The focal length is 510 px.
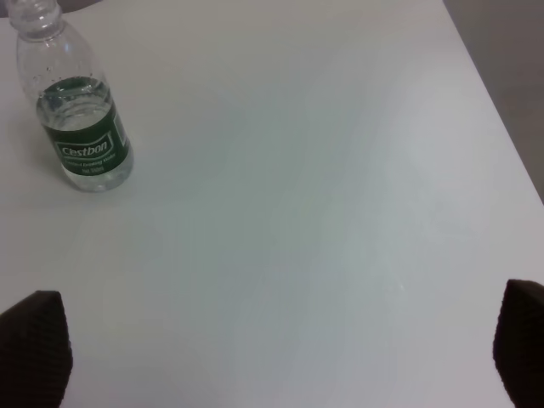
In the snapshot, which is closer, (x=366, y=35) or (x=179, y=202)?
(x=179, y=202)

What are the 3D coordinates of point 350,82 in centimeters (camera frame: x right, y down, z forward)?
(8.5, -13.1, 54.0)

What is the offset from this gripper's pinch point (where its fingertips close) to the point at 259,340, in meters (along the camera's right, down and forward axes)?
(-0.012, 0.063, 0.243)

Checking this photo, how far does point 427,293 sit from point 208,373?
17.2 cm

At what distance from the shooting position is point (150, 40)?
59.0cm

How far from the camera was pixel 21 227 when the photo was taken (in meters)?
0.43

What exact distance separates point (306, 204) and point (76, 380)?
21.9cm

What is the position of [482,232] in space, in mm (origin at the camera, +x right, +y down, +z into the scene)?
(174, 21, 424)

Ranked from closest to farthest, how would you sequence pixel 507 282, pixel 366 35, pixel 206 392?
1. pixel 206 392
2. pixel 507 282
3. pixel 366 35

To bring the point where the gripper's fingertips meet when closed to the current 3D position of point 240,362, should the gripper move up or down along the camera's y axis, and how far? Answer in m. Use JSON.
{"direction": "down", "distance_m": 0.076}

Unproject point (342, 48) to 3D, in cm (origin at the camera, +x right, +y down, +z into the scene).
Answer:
(8.2, -17.8, 57.7)

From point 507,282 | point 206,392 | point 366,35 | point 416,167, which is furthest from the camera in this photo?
point 366,35

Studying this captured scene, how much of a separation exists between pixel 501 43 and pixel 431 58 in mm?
294

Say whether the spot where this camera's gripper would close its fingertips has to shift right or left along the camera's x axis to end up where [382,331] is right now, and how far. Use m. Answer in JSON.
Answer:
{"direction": "right", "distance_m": 0.076}

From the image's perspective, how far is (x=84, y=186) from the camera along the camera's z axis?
0.45 m

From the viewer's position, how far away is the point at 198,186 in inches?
17.74

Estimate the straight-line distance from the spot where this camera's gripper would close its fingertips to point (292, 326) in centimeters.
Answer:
25.6

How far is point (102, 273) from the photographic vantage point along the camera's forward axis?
0.40 meters

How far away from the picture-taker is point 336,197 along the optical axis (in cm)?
44.3

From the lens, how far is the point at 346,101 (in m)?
0.52

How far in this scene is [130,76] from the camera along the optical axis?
0.55 metres

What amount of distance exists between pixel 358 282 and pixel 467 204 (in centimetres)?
12.8

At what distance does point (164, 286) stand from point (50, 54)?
0.18 metres

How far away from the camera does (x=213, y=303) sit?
379 mm

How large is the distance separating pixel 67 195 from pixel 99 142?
0.07m
